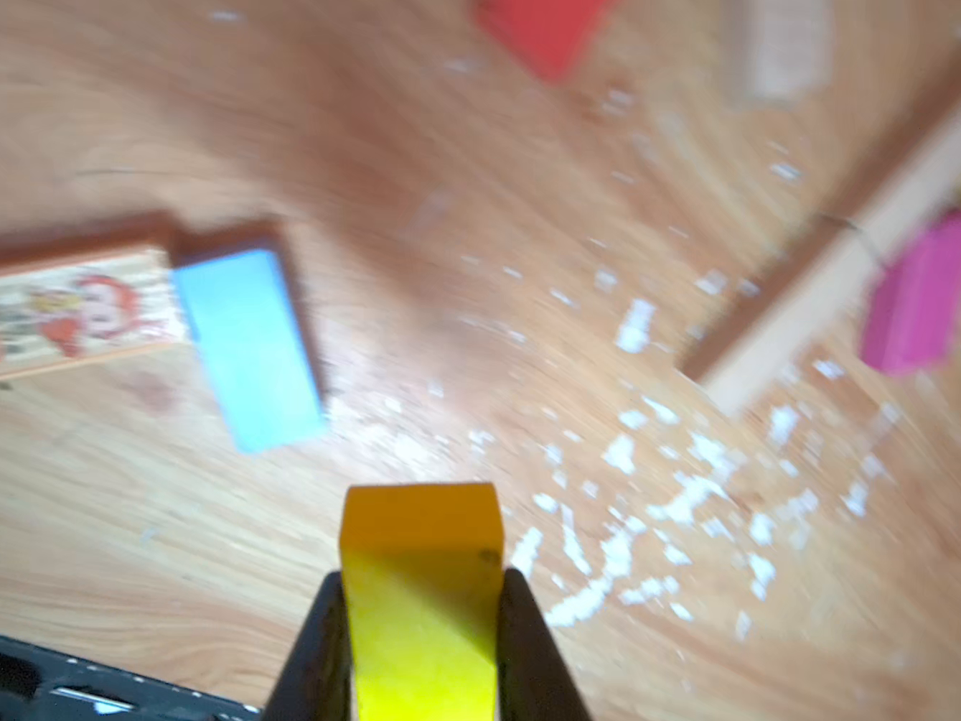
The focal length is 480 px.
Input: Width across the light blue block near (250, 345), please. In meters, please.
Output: Around 0.031 m.
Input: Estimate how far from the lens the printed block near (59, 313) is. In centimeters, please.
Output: Around 13.4 cm.
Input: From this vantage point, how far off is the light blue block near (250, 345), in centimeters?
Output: Around 14.7 cm.
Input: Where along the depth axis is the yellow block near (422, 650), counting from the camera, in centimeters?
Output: Around 9.0 cm.
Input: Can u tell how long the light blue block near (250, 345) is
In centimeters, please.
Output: Around 6.1 cm.
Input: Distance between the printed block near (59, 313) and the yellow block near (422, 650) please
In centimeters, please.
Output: Around 12.6 cm.
